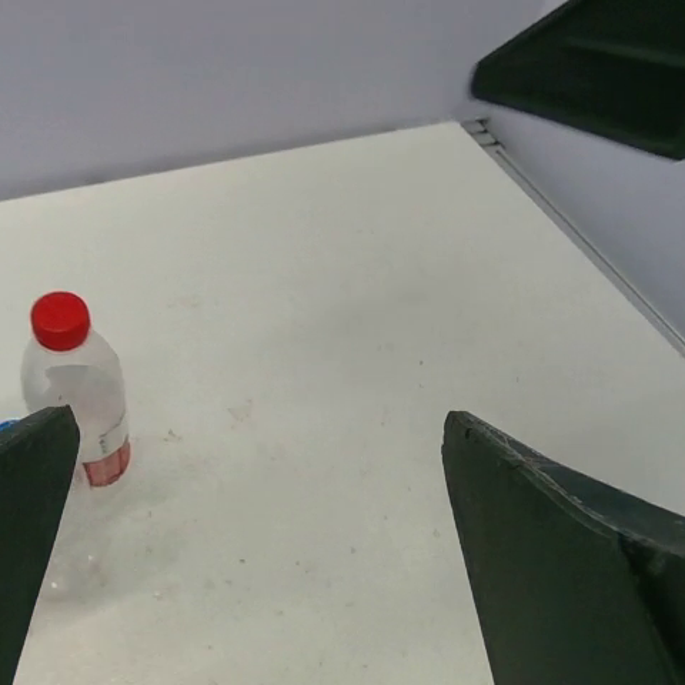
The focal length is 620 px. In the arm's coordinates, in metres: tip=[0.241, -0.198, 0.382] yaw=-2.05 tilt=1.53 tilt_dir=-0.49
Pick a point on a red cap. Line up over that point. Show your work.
Red cap: pixel (57, 313)
Where the gripper would land: (185, 678)
Offset right in the picture ~ -0.096 m
Offset up in the picture ~ 0.145 m
Picture right, in the arm's axes = (cos(yaw), sin(yaw)) = (cos(-2.05), sin(-2.05)) = (-0.461, -0.887)
Picture up, in the arm's axes = (-sin(yaw), cos(yaw)) = (0.887, -0.461)
Move = offset right * picture right + offset up * picture up = -0.096 * (-0.461, -0.887) + 0.145 * (0.887, -0.461) = (0.173, 0.018) m
Target = tip + move = (0.241, -0.198) + (0.173, 0.018) = (0.414, -0.180) m
Length of the move = sqrt(0.173**2 + 0.018**2) = 0.174 m
Lined up before moving (within 0.02 m)? 0.174 >= 0.02, so no
